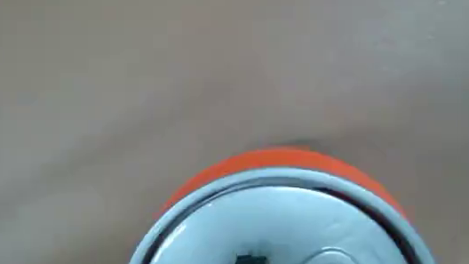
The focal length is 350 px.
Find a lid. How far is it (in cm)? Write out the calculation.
Location: (329, 248)
Edges: (147, 237), (415, 263)
Span in pixels = √((415 − 147)² + (263 − 237)²) = 269 px
Physical span ≈ 12.5 cm
Depth = focal length × physical span / span in pixels = 350 × 12.5 / 269 = 16.3 cm
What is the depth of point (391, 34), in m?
0.364
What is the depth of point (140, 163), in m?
0.375
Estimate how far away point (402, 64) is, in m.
0.364
